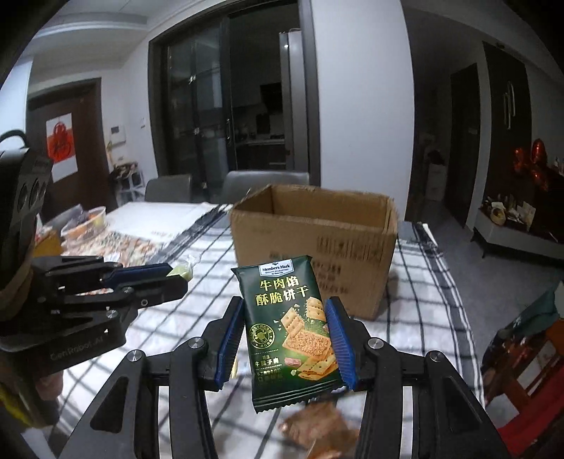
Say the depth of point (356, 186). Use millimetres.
Point (356, 186) is at a depth of 1335 millimetres.
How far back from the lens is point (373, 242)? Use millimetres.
From the lens, point (373, 242) is about 238 millimetres away.
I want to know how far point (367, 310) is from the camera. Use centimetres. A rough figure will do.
Point (367, 310) has a depth from the camera of 29 centimetres.
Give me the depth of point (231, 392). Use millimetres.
The estimated depth of point (231, 392) from the camera is 216 millimetres.
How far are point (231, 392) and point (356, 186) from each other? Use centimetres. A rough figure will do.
The vector from point (231, 392) to point (356, 186) has a length of 136 centimetres.
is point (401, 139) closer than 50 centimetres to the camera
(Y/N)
N
